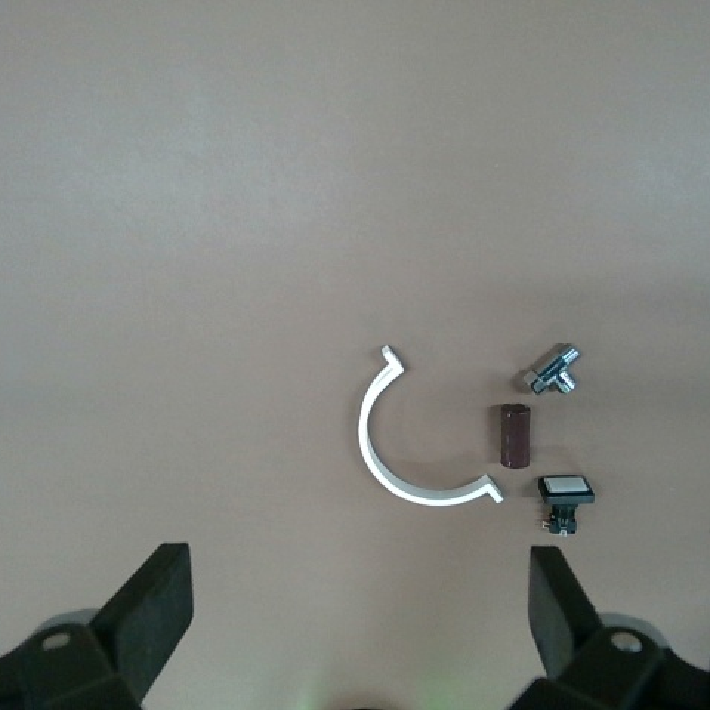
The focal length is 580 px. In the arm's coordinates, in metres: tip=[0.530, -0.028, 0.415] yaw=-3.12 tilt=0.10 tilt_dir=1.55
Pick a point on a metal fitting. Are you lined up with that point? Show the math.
Metal fitting: at (550, 376)
Going straight down, the gripper lands at: (387, 344)
Offset right in the image ≈ 0.161 m
Offset up in the image ≈ -0.033 m
Image right, in the arm's axes = (cos(yaw), sin(yaw)) = (cos(-3.12), sin(-3.12)) = (-1.000, -0.022)
Image up, in the arm's axes = (-sin(yaw), cos(yaw)) = (0.022, -1.000)
Move = offset right * image right + offset up * image up = 0.161 * (-1.000, -0.022) + (-0.033) * (0.022, -1.000) = (-0.162, 0.029) m
Goal = tip + move = (0.530, -0.028) + (-0.162, 0.029) = (0.368, 0.001) m
Length of the move = sqrt((-0.162)^2 + 0.029^2) = 0.165 m
Lined up (within 0.02 m)? 0.165 >= 0.02, so no
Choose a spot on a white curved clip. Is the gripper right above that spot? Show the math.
White curved clip: at (482, 487)
Going straight down, the gripper lands at: (387, 344)
Offset right in the image ≈ 0.095 m
Offset up in the image ≈ -0.149 m
Image right, in the arm's axes = (cos(yaw), sin(yaw)) = (cos(-3.12), sin(-3.12)) = (-1.000, -0.022)
Image up, in the arm's axes = (-sin(yaw), cos(yaw)) = (0.022, -1.000)
Move = offset right * image right + offset up * image up = 0.095 * (-1.000, -0.022) + (-0.149) * (0.022, -1.000) = (-0.098, 0.147) m
Goal = tip + move = (0.530, -0.028) + (-0.098, 0.147) = (0.432, 0.119) m
Length of the move = sqrt((-0.098)^2 + 0.147^2) = 0.177 m
Lined up (within 0.02 m)? 0.177 >= 0.02, so no
